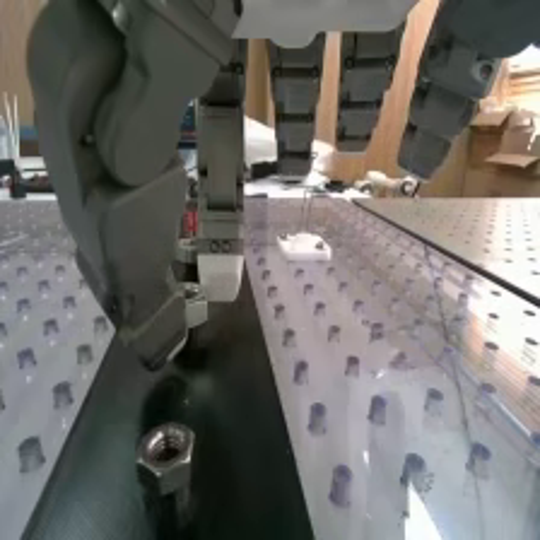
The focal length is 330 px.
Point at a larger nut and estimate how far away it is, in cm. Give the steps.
Location: (165, 454)
Edge pixels: (138, 460), (191, 460)
Apparent size = 191 − 138 = 53 px
Physical size ≈ 1.2 cm
Distance from the camera = focal length × physical size ÷ apparent size = 330 × 1.2 ÷ 53 = 7.5 cm
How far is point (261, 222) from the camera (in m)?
0.363
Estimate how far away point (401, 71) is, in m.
2.604
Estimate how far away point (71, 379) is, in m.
0.140
